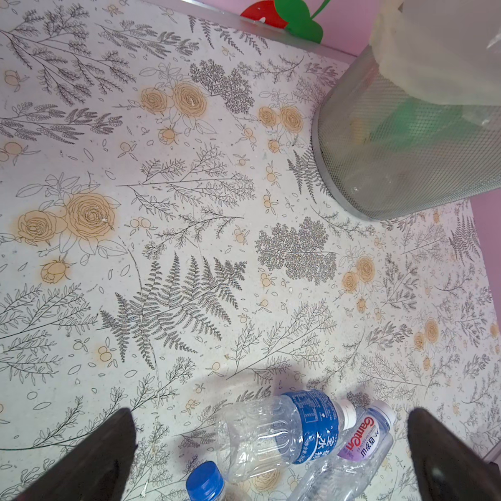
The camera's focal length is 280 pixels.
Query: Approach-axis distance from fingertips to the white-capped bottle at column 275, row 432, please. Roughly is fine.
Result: 4 in
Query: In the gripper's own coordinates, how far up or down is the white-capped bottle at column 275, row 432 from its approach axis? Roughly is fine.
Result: 7 in down
